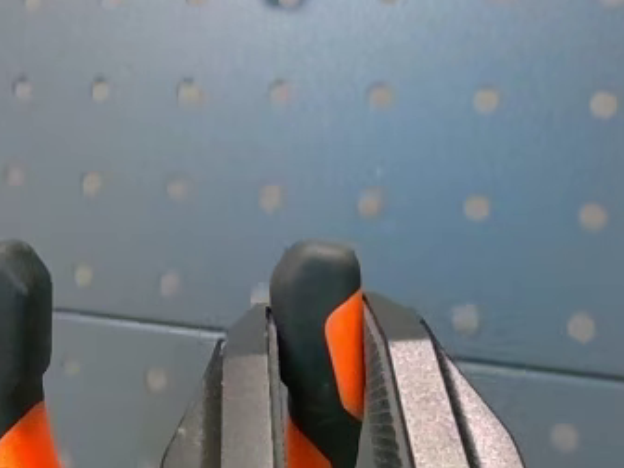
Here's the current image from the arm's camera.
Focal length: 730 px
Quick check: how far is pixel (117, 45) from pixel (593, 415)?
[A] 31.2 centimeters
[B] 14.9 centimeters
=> B
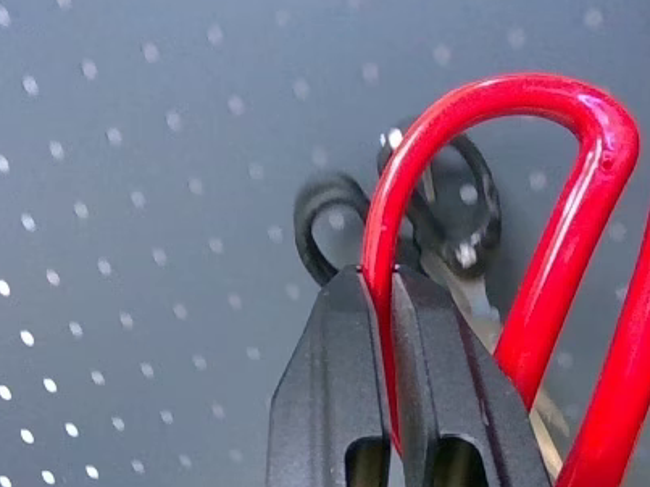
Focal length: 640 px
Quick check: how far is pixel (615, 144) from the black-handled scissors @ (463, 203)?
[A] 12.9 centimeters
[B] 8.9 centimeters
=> A
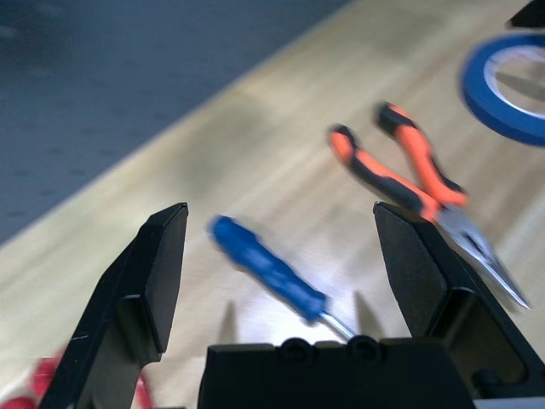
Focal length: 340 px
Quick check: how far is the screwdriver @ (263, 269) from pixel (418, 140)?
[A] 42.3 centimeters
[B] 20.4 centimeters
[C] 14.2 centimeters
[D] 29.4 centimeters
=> C
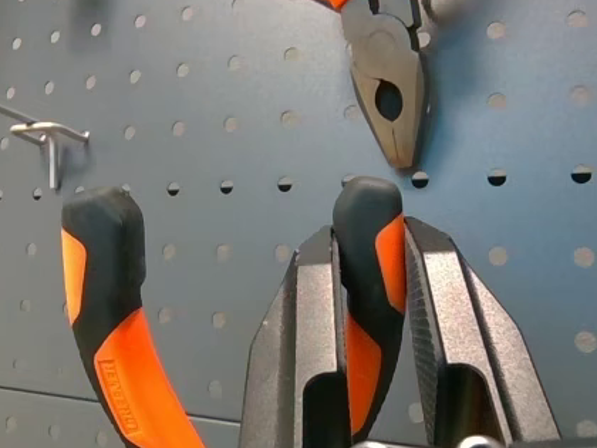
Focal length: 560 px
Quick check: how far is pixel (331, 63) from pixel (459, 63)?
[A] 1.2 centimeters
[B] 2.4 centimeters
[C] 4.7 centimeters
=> C
